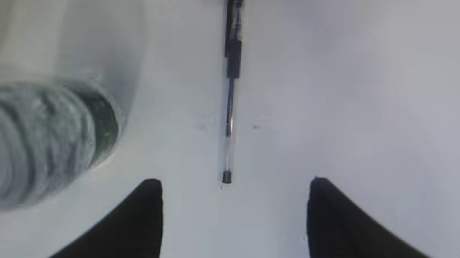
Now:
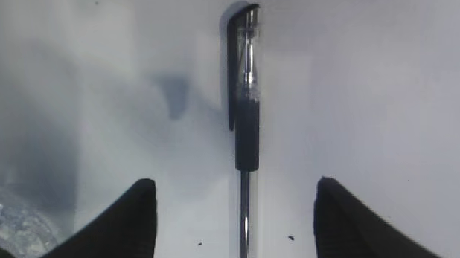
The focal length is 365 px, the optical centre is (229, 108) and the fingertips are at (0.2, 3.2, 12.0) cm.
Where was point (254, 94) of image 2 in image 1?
[240, 35]
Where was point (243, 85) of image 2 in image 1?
[234, 30]
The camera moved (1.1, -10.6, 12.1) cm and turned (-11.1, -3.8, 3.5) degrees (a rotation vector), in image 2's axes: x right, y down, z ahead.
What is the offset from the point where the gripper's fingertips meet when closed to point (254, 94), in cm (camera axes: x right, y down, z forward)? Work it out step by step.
Match in image 1: (240, 35)
Lens distortion: small
Without the rotation = (240, 35) rotated by (11.1, 3.8, -3.5) degrees = (259, -44)
Parallax in y = -44 − 94 = -138 px
Pixels from centre = -44 − 108 = -152 px
Depth = (focal length × move down − pixels from centre × move ahead) ÷ parallax = (365 × (-10.6) − (-152) × 12.1) ÷ (-138) = (-3869 − (-1839.2)) ÷ (-138) = -2029.8 ÷ (-138) = 14.7 cm
Right of the camera = (x − centre x) × depth ÷ focal length = (254 − 229) × 14.7 ÷ 365 = 1.0 cm
Down from the camera = (y − centre y) × depth ÷ focal length = (94 − 108) × 14.7 ÷ 365 = -0.6 cm
From the fingertips = (right, down, depth) − fingertips = (1.0, -0.6, 14.7) − (0.2, 3.2, 12.0) = (0.8, -3.8, 2.7) cm
Between the fingers? no
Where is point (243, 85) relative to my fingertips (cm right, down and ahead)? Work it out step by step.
Match in image 1: (234, 30)
Lens distortion: small
Without the rotation = (234, 30) rotated by (11.1, 3.8, -3.5) degrees = (252, -49)
Parallax in y = -49 − 85 = -134 px
Pixels from centre = -49 − 108 = -157 px
Depth = (focal length × move down − pixels from centre × move ahead) ÷ parallax = (365 × (-10.6) − (-157) × 12.1) ÷ (-134) = (-3869 − (-1899.7)) ÷ (-134) = -1969.3 ÷ (-134) = 14.7 cm
Right of the camera = (x − centre x) × depth ÷ focal length = (243 − 229) × 14.7 ÷ 365 = 0.6 cm
Down from the camera = (y − centre y) × depth ÷ focal length = (85 − 108) × 14.7 ÷ 365 = -0.9 cm
From the fingertips = (right, down, depth) − fingertips = (0.6, -0.9, 14.7) − (0.2, 3.2, 12.0) = (0.4, -4.1, 2.7) cm
Between the fingers? no
